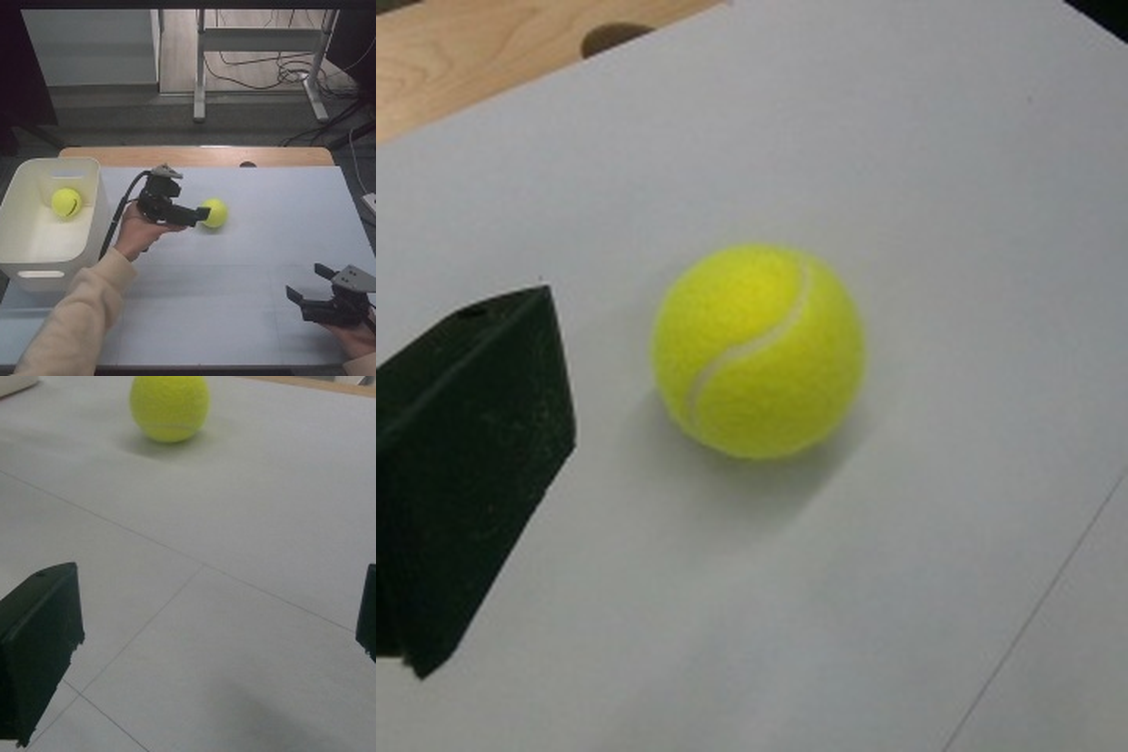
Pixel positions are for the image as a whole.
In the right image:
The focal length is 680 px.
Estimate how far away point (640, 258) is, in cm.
25.9
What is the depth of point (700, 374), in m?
0.186
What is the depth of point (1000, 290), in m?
0.295
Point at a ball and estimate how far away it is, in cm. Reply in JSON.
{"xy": [759, 349], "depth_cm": 18.3}
